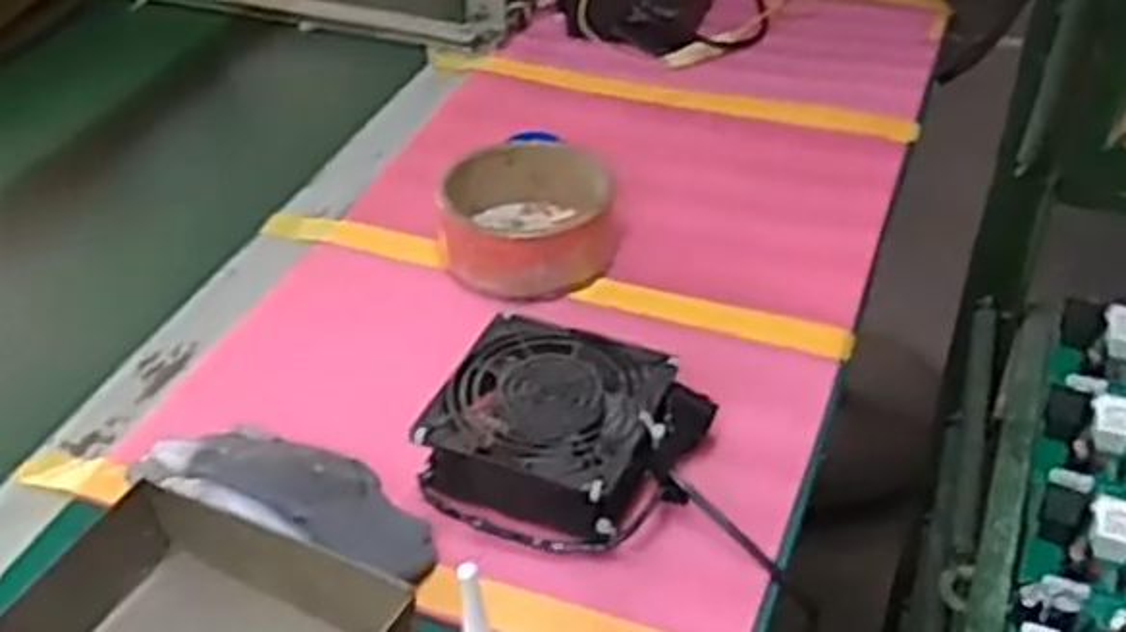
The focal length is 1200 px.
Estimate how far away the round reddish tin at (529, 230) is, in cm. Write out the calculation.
Edges: (439, 222), (619, 222)
Real size ≈ 12.8 cm
Size in the image = 619 − 439 = 180 px
Depth = focal length × real size ÷ size in the image = 1200 × 12.8 ÷ 180 = 85.3 cm
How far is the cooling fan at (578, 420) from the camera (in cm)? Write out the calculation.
Edges: (416, 419), (686, 500)
Real size ≈ 16.1 cm
Size in the image = √((686 − 416)² + (500 − 419)²) = 282 px
Depth = focal length × real size ÷ size in the image = 1200 × 16.1 ÷ 282 = 68.5 cm
